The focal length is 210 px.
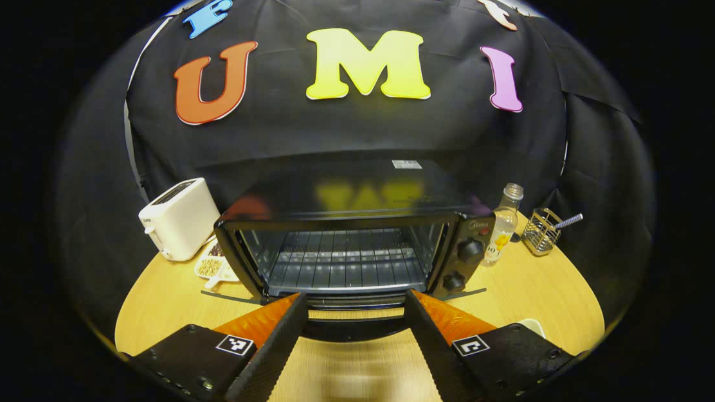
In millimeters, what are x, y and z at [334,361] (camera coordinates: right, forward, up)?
(-31, 189, -237)

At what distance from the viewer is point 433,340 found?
7.7 centimetres

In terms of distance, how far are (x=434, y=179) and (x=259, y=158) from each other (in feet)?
1.54

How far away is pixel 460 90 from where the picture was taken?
45.7 centimetres

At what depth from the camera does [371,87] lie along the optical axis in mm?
468

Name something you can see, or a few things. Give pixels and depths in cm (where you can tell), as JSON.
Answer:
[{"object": "open oven", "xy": [349, 245], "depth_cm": 34.9}, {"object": "wire-mesh holder", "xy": [541, 232]}, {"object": "clear bottle", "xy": [503, 226]}, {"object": "toaster", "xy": [179, 218]}, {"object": "electric oven", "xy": [349, 197], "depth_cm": 22.6}, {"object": "pale wood-grain worktop", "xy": [162, 297]}]

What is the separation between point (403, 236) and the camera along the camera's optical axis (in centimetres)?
36.1

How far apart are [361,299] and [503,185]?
63.4cm

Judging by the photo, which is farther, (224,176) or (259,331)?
(224,176)

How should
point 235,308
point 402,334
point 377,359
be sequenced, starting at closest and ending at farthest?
point 377,359 → point 402,334 → point 235,308

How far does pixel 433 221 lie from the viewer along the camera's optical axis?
0.630ft

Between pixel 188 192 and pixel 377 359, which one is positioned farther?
pixel 188 192

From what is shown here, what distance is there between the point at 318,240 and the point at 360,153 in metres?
0.30

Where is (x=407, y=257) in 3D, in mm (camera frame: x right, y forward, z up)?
(81, 313, -102)

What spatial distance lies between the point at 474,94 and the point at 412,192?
0.50 metres

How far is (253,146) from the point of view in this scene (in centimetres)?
50.6

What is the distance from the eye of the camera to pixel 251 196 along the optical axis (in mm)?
247

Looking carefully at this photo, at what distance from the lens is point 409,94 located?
18.71 inches
